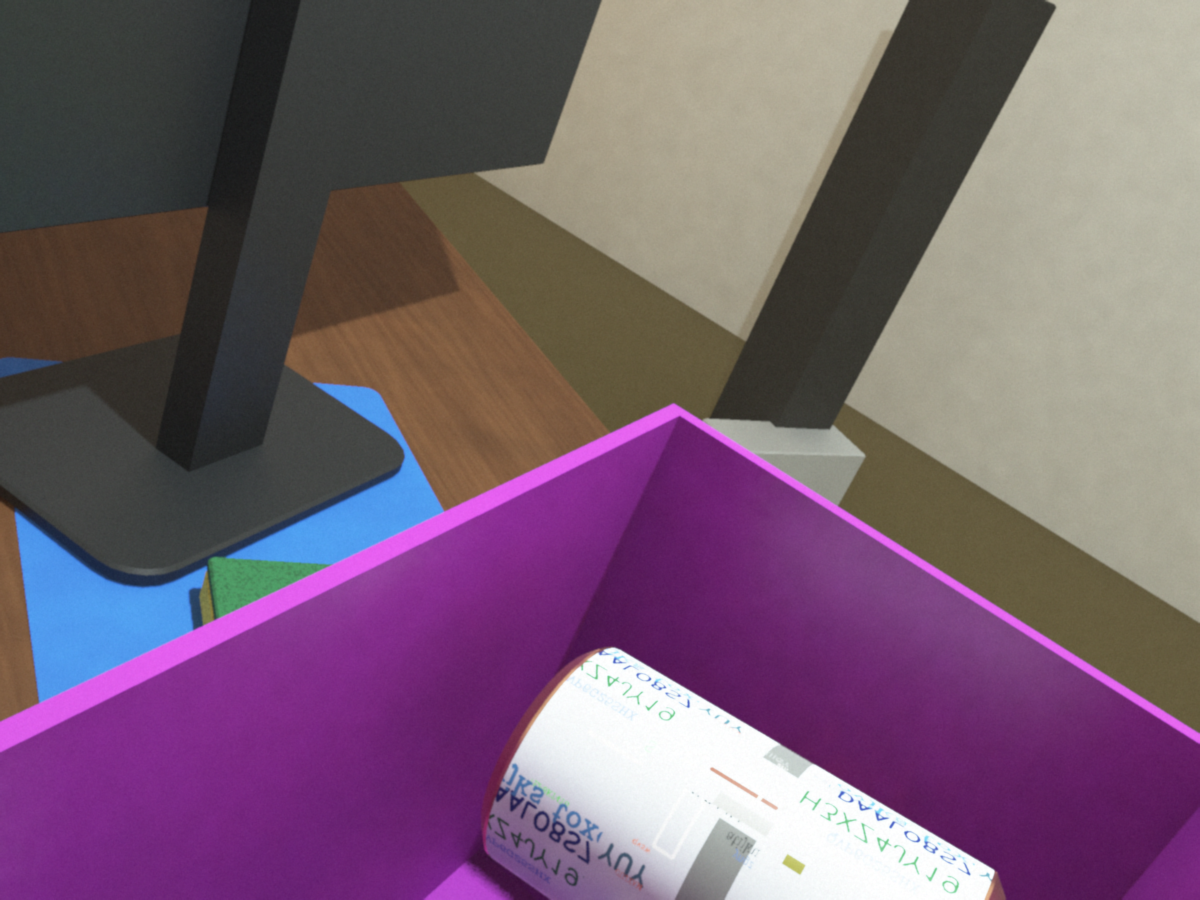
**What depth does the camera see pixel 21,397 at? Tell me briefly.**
It's 617 mm away.

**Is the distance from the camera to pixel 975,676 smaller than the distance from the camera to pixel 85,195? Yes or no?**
Yes

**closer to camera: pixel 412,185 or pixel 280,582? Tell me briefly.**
That would be pixel 280,582.

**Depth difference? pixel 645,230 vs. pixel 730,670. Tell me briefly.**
by 3530 mm

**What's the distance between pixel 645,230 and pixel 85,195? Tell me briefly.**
I'd say 3514 mm.

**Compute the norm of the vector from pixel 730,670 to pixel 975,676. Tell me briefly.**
I'd say 83 mm.

